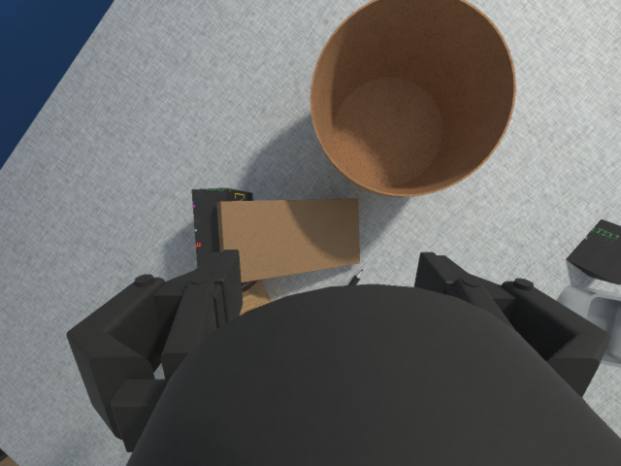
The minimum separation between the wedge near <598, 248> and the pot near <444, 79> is 0.211 m.
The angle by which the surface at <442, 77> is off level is 78°.
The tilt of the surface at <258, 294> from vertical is 0°.
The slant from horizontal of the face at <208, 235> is 0°.
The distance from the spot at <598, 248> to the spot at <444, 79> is 0.288 m.
